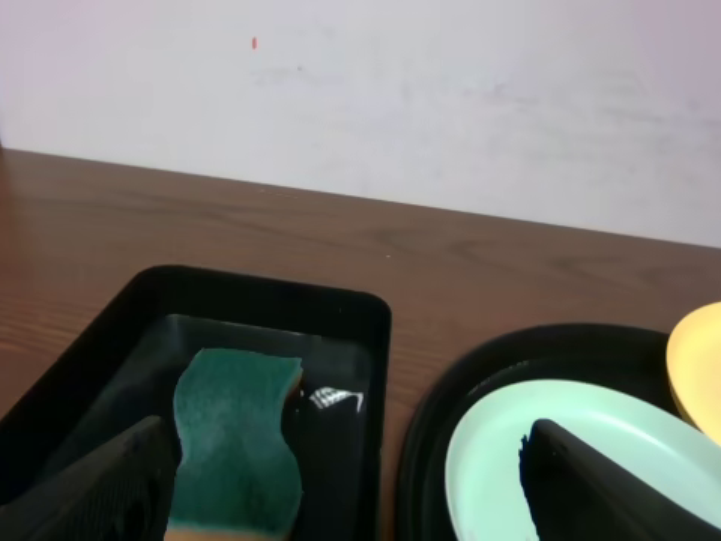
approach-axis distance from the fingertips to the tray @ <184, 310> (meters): 0.258
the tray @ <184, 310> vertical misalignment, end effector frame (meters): down by 0.122
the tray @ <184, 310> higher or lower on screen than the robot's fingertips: higher
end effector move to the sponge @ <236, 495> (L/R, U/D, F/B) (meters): left by 0.052, down by 0.122 and forward by 0.087
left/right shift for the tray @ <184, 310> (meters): left by 0.129
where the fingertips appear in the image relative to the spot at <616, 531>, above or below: above
